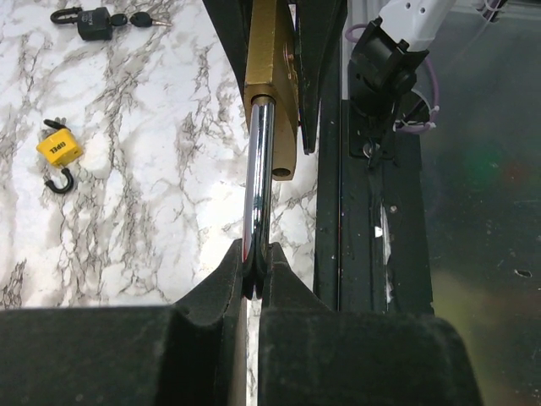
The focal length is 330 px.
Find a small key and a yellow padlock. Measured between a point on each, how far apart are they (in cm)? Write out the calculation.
Small key: pixel (141, 19), depth ≈ 57.8 cm
Yellow padlock: pixel (61, 148), depth ≈ 45.9 cm
Gap in the image plane ≈ 25.8 cm
Depth gap = 57.8 − 45.9 = 11.9 cm
Straight-line distance = √(gap in the image plane² + depth gap²) = √(25.8² + 11.9²) = 28.4 cm
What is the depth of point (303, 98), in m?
0.15
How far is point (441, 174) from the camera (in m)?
0.51
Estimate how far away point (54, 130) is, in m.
0.50
